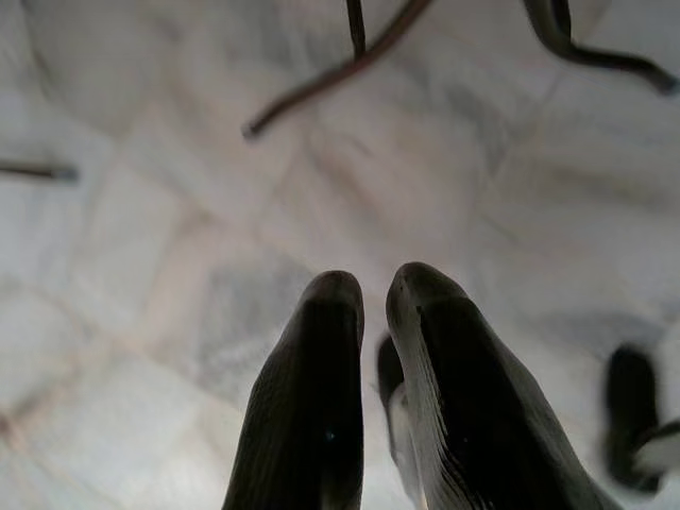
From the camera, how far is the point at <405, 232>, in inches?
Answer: about 25.9 inches
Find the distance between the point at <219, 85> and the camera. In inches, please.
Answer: about 30.8 inches
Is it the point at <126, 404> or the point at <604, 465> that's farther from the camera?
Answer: the point at <126, 404>
